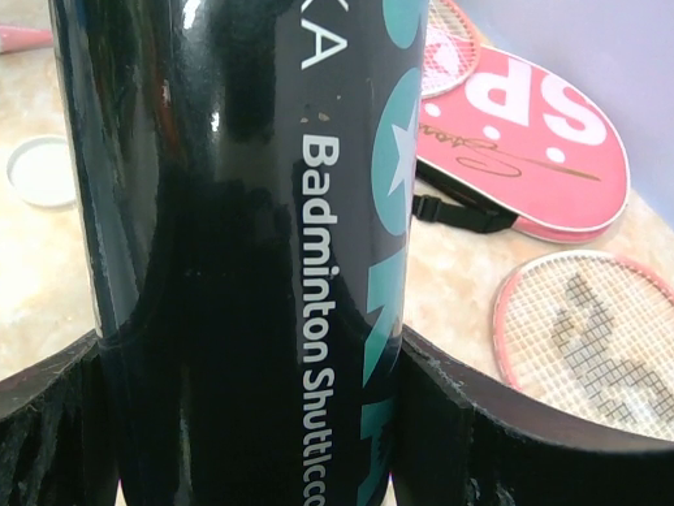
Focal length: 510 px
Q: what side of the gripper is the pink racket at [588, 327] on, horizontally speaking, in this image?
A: right
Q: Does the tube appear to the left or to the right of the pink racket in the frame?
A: left
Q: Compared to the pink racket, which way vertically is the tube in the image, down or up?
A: up
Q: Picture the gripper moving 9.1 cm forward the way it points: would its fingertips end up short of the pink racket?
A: Yes.
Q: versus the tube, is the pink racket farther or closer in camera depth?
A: farther
